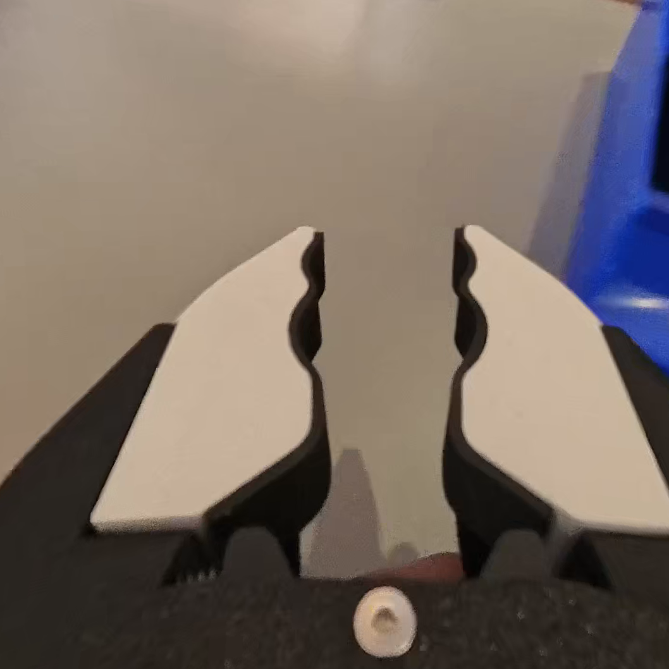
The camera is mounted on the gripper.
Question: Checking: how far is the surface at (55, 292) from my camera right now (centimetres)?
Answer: 23.5 cm

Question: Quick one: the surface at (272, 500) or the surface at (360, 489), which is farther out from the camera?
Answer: the surface at (360, 489)

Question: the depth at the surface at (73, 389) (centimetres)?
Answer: 21.5 cm

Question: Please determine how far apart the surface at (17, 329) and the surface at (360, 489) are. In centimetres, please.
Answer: 15.4 cm

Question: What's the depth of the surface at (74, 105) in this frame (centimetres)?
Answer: 29.1 cm

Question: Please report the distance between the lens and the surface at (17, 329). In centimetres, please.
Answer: 22.6 cm

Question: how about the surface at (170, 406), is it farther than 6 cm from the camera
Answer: yes

